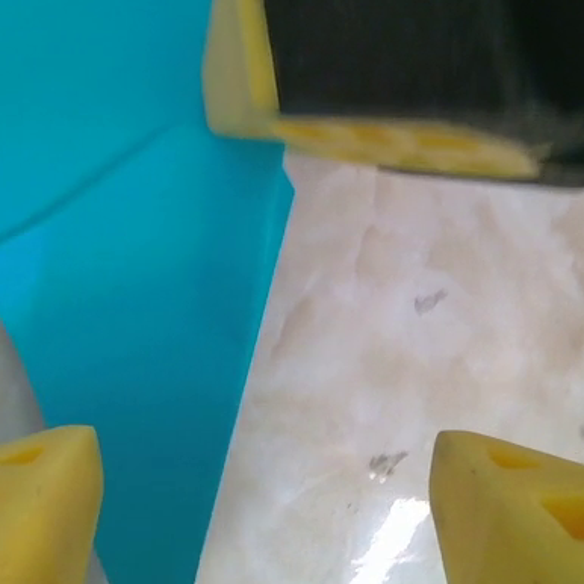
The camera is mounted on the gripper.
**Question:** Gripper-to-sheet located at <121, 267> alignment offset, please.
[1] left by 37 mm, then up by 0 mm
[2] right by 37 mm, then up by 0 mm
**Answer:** 1

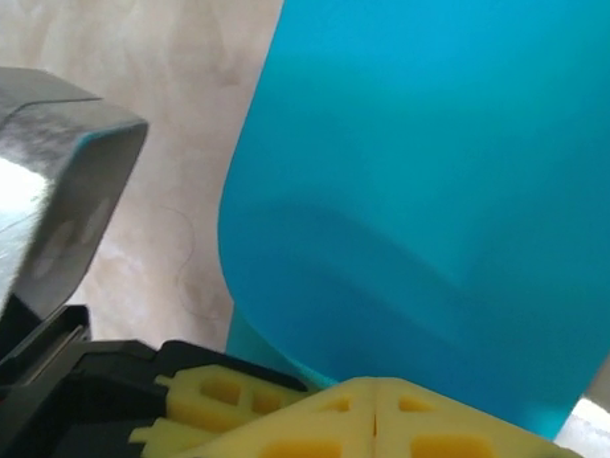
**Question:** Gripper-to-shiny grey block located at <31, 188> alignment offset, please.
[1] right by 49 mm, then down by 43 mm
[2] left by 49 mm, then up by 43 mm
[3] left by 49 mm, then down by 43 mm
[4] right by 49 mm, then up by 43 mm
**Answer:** 2

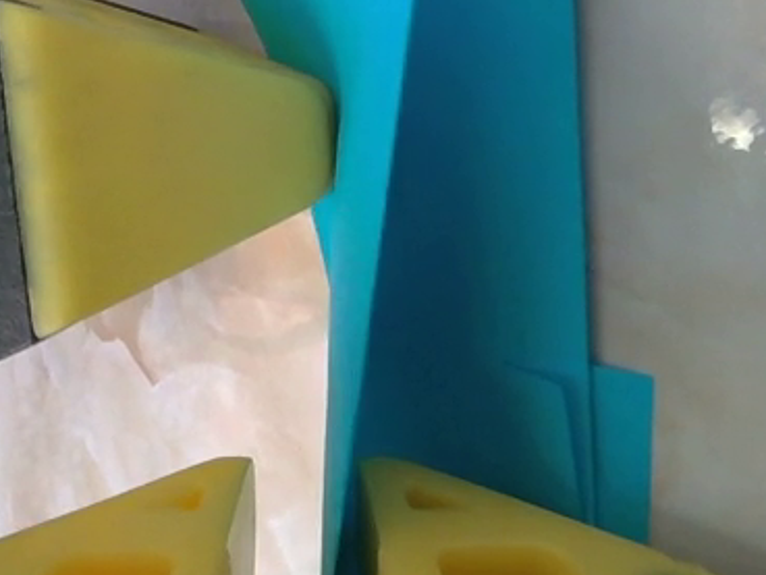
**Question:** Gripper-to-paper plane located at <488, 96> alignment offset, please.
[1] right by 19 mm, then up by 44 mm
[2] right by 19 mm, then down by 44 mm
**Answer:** 1

